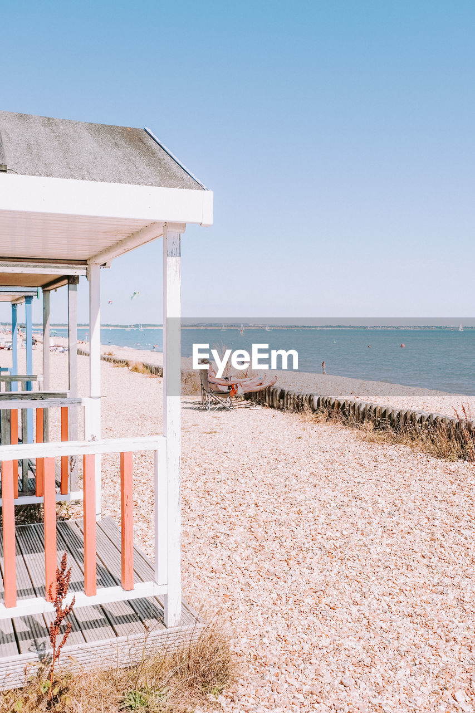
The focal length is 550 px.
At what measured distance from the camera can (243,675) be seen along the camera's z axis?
2965mm

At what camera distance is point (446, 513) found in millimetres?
5492

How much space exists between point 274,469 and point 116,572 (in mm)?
3756

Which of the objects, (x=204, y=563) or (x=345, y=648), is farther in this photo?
(x=204, y=563)

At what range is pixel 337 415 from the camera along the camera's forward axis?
1023cm

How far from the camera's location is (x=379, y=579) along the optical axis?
4.09 m

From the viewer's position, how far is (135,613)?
10.3 ft

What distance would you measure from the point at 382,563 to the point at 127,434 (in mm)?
5950

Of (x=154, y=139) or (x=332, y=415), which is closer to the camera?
(x=154, y=139)

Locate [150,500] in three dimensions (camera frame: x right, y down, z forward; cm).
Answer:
(-94, 155, 595)

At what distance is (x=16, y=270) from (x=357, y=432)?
632cm

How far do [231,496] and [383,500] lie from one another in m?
1.63

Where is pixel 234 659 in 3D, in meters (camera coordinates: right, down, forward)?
(-0.02, 1.67, 3.04)

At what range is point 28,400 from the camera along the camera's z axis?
4.53 metres

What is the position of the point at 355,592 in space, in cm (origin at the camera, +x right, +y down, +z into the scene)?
(83, 166, 389)

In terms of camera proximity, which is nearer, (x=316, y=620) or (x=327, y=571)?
(x=316, y=620)

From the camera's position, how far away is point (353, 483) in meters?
6.51

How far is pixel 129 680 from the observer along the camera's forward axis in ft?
8.75

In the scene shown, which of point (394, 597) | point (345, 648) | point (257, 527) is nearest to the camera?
point (345, 648)

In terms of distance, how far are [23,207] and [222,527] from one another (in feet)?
11.6

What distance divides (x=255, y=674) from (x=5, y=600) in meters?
1.37

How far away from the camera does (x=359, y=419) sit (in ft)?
31.8

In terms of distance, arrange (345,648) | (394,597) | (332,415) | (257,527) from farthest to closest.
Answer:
(332,415) > (257,527) > (394,597) > (345,648)
